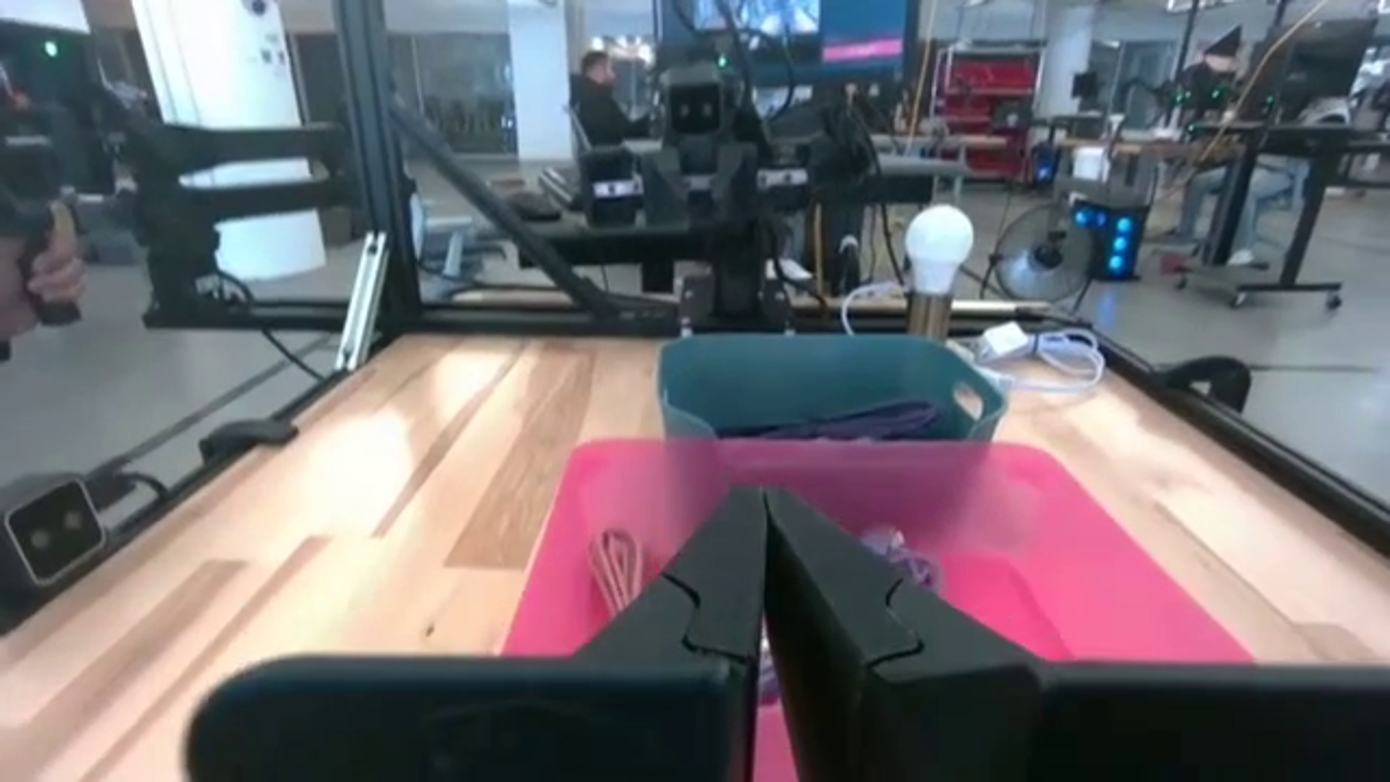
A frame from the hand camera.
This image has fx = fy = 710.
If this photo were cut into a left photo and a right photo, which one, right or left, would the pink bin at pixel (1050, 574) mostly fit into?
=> right
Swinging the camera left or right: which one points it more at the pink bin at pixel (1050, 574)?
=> right
